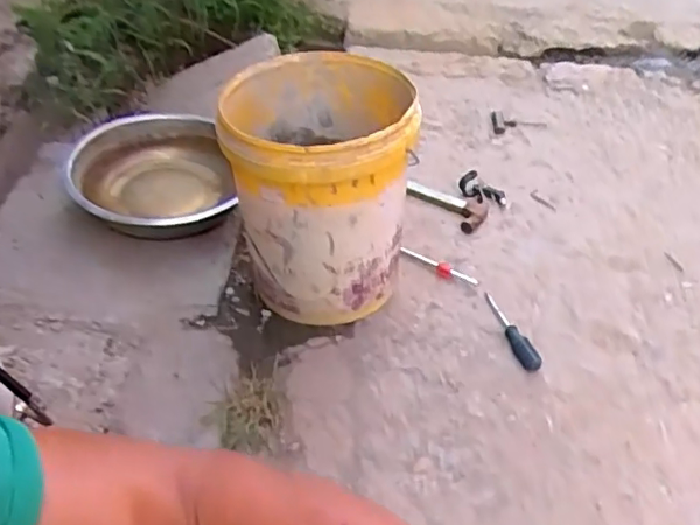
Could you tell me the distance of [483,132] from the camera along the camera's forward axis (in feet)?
5.791

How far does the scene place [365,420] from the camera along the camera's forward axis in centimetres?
102.9

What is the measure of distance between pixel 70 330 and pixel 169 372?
21.0 centimetres

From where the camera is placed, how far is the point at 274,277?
1.143m

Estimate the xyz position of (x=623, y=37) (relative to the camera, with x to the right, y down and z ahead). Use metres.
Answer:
(0.987, -0.810, 2.408)

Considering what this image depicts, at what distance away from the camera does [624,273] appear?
53.63 inches

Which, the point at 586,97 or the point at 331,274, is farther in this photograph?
the point at 586,97

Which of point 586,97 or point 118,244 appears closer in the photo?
point 118,244

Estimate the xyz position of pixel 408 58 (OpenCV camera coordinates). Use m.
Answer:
(0.194, -0.672, 2.204)

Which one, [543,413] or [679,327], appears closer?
[543,413]

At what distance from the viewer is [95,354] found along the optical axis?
1.094 m

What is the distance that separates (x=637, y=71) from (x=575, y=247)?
110.8 cm

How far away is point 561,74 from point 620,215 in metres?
0.727

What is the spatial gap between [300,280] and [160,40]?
143.7 centimetres

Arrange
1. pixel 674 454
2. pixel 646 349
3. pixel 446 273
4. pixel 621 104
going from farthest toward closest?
pixel 621 104 → pixel 446 273 → pixel 646 349 → pixel 674 454

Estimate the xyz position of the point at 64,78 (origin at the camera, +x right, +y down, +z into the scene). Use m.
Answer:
(-0.810, -0.522, 1.896)

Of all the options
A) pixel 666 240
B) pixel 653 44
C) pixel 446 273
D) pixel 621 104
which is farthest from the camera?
pixel 653 44

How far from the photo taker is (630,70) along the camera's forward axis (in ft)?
7.195

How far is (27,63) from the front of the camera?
178.1cm

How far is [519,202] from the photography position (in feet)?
5.057

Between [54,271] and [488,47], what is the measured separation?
1.853 meters

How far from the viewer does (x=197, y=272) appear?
4.246 feet

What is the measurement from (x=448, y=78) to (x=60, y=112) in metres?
1.095
